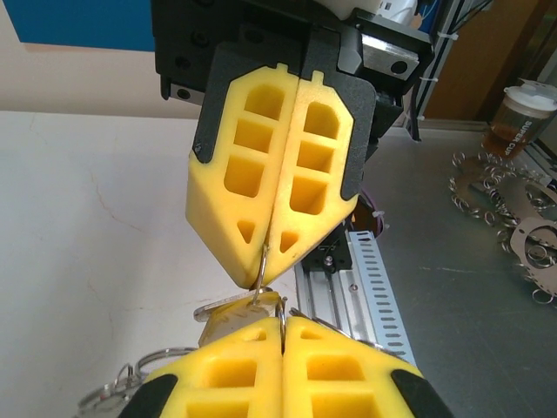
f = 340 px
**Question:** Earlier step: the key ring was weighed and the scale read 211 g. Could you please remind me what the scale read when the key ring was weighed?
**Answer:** The scale read 211 g.

**Question:** What's the additional depth of pixel (482, 283) compared with pixel (243, 213)?
**Answer:** 38.9 centimetres

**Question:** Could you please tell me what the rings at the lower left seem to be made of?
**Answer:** They seem to be made of shiny metal.

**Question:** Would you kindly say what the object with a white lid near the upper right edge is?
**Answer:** It is a see-through drink cup with some brownish liquid in it.

**Question:** I'd like the distance from the camera to pixel (380, 124).
**Answer:** 14.7 centimetres

**Question:** I'm trying to figure out if pixel (335, 284) or the drink cup at (521, 117) is closer to the camera. Which?
**Answer:** pixel (335, 284)

**Question:** Seen from the camera, which is farther off, pixel (242, 188) or pixel (503, 260)?
**Answer:** pixel (503, 260)

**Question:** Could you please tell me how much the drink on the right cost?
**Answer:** Sorry, the photo can't show that.

